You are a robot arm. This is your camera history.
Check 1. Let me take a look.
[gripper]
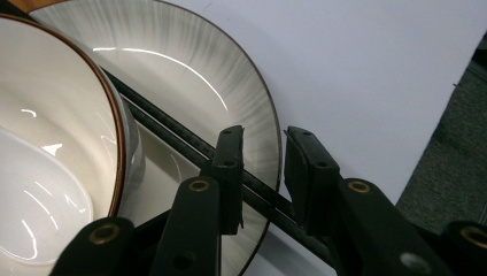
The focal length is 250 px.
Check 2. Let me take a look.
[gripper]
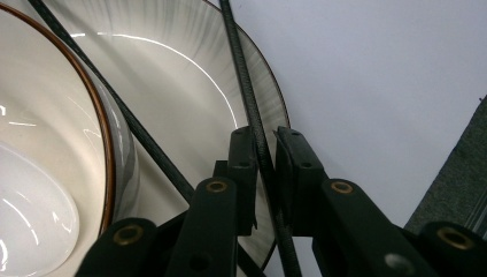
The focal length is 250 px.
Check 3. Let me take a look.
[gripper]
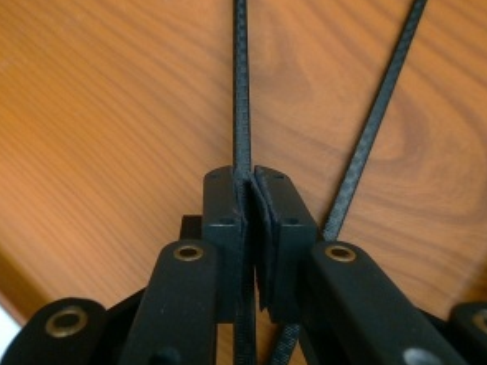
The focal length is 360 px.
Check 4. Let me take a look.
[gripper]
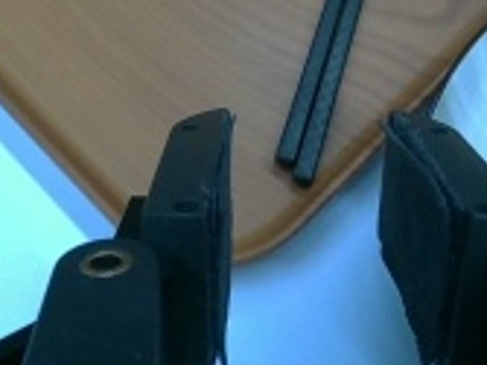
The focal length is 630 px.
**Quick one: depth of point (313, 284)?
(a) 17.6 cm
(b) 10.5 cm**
a

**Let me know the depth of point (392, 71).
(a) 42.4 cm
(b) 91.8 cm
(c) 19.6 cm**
c

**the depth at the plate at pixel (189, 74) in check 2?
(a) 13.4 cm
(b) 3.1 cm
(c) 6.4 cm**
a

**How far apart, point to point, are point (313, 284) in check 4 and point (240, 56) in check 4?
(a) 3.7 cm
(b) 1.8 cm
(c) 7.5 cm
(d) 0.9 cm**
c

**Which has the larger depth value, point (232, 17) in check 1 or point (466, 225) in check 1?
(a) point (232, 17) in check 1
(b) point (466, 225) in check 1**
a

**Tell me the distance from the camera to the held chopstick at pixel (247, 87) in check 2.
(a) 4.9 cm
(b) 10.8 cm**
b

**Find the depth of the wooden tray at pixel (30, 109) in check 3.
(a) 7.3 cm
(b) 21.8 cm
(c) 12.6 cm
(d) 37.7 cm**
c

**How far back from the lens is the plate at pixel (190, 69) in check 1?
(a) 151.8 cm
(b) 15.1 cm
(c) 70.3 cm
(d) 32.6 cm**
b

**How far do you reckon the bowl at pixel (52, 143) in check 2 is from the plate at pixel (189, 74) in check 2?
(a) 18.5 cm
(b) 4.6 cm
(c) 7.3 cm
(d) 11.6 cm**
c

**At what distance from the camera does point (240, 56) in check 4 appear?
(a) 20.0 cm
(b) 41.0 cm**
a

